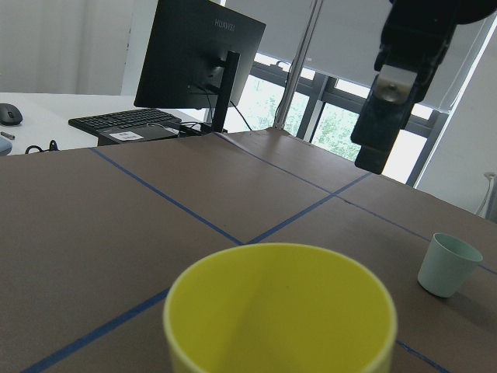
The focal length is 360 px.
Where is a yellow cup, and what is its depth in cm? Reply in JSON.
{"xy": [265, 307], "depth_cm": 13.6}
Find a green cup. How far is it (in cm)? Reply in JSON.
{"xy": [451, 259], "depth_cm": 54.7}
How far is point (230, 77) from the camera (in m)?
1.11
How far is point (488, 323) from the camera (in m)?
0.55
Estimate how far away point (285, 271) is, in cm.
13.4
